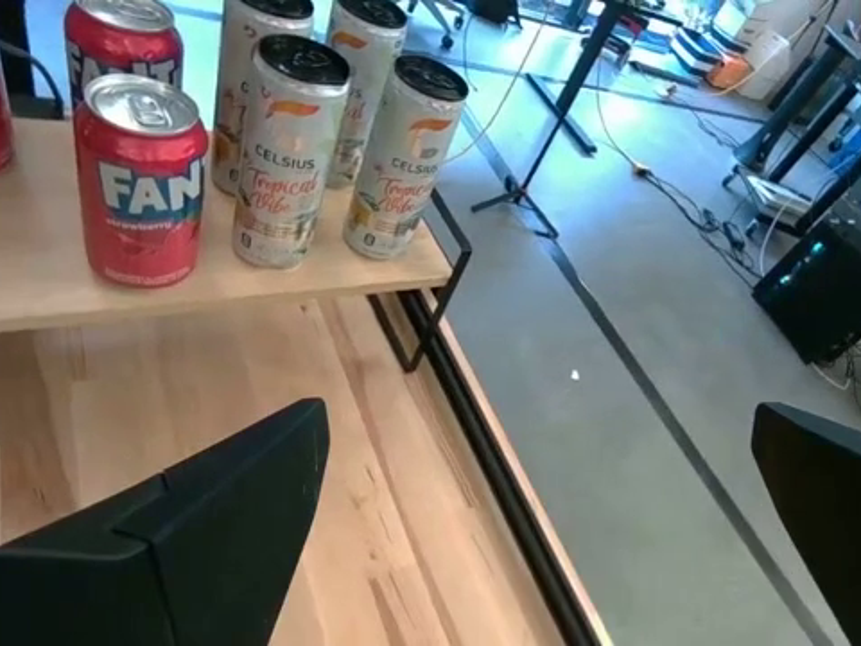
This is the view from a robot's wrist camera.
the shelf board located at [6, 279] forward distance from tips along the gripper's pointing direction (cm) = 23.8
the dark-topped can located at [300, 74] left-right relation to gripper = left
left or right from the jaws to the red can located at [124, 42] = left
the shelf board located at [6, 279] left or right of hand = left
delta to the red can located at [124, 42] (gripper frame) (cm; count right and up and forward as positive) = [-24.4, 9.4, 29.8]
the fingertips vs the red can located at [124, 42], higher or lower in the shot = lower
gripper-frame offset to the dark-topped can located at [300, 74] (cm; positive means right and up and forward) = [-12.7, 7.4, 26.9]
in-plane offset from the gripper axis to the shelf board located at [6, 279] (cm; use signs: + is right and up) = [-30.9, -4.1]
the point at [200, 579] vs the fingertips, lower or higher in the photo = lower
